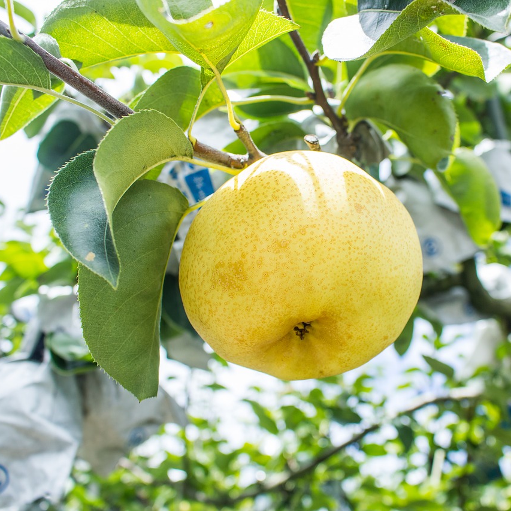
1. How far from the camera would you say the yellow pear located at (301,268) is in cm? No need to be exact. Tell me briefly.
25 cm.
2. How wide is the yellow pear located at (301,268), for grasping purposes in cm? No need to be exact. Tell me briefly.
Approximately 9 cm.
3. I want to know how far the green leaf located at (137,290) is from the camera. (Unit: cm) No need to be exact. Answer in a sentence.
I'd estimate 28 cm.
